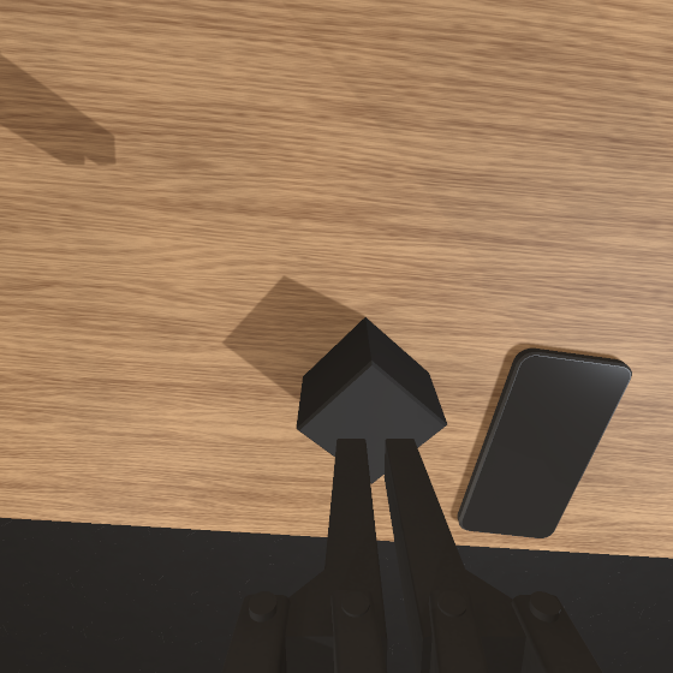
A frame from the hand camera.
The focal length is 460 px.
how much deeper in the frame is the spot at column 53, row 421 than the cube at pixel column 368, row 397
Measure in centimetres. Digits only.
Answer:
7.6
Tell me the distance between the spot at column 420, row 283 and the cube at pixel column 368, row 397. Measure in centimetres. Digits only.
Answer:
7.7
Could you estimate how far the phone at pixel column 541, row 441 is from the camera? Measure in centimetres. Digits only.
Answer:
30.2
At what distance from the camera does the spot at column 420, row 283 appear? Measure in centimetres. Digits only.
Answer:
26.2
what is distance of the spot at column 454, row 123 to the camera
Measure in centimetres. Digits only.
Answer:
22.6
